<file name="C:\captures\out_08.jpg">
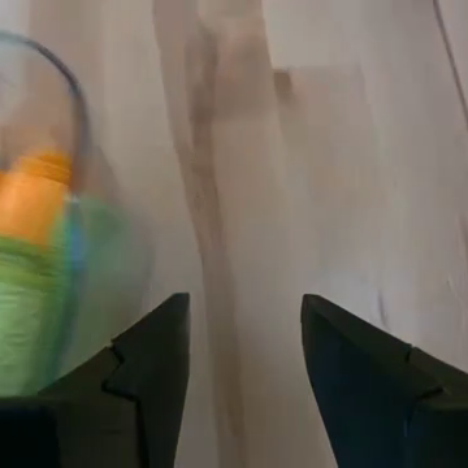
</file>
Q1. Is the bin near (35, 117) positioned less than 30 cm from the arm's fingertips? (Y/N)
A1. Y

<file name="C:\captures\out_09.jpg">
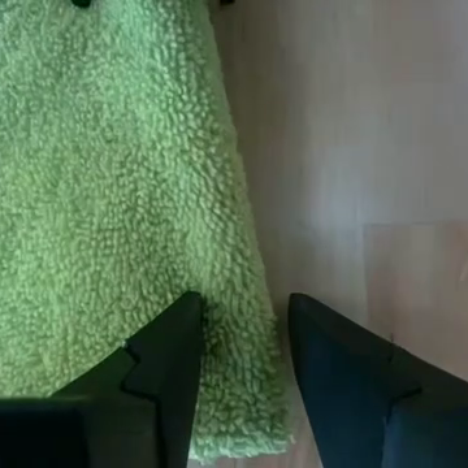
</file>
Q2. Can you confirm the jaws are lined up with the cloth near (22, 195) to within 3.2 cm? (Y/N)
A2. N

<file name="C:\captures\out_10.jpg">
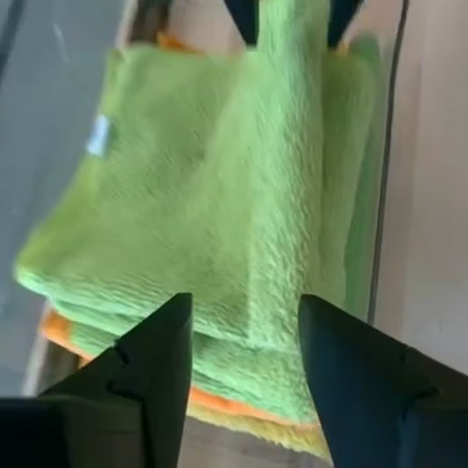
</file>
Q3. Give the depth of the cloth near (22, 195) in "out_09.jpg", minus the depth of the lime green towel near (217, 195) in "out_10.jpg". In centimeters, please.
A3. -8.6 cm

